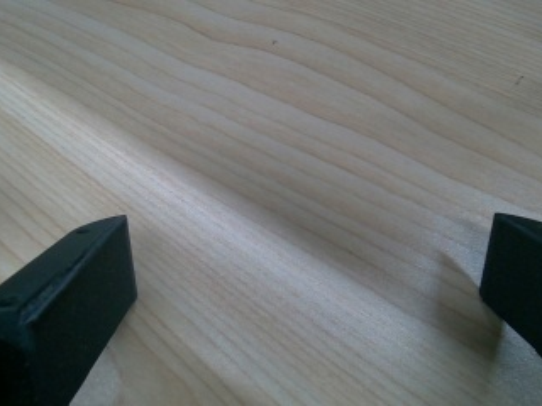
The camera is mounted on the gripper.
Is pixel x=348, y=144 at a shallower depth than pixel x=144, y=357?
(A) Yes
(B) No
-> (B) No
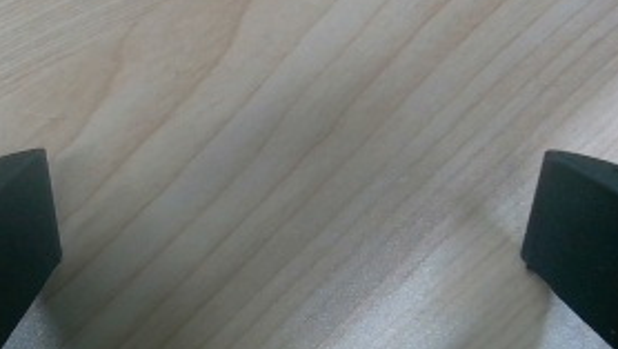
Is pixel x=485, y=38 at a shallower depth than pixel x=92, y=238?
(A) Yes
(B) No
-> (B) No
